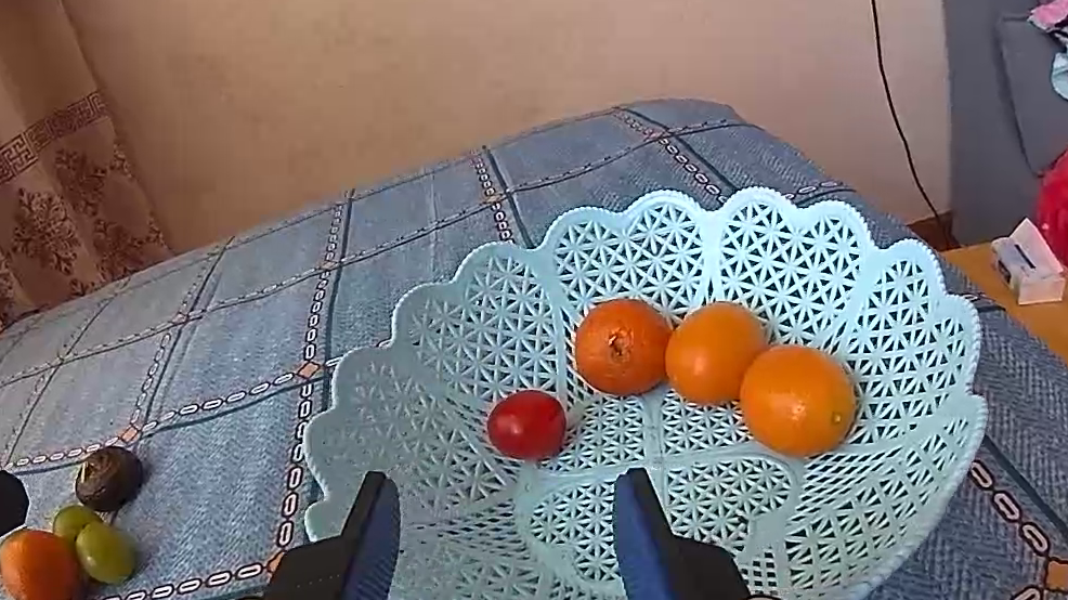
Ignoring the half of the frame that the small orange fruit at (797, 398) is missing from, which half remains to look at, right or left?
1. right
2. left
1. right
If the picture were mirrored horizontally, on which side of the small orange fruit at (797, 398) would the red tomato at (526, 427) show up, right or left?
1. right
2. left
1. right
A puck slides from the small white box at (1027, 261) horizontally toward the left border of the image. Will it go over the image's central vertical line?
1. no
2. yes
2. yes
